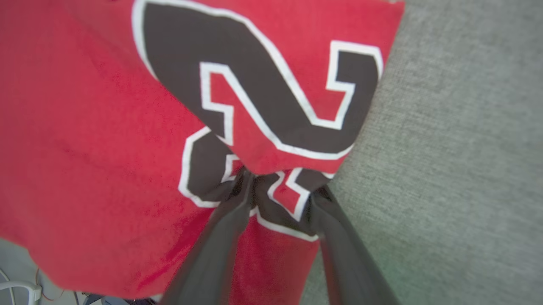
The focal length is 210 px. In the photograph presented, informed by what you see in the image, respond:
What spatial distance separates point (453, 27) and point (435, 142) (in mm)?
38

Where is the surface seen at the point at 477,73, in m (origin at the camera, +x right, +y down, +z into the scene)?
(0.068, -0.026, 0.065)

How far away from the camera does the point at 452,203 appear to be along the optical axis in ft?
0.243

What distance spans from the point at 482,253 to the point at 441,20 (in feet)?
0.281

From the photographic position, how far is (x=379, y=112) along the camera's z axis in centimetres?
7.5

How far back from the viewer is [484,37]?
63 millimetres

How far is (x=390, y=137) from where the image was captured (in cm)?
7.6

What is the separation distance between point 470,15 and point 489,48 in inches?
0.48

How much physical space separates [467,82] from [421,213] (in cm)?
4.9

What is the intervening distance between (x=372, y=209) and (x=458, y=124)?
4.2 centimetres

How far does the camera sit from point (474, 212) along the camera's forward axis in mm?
73

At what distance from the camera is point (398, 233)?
8.2cm

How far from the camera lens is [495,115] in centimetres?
6.6

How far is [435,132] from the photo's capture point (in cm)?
7.1

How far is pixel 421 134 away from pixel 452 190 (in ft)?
0.077

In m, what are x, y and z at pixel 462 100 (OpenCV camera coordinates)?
(0.065, -0.017, 0.068)

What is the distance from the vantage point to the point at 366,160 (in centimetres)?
8.0

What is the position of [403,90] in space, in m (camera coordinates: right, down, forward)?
(0.047, -0.021, 0.072)
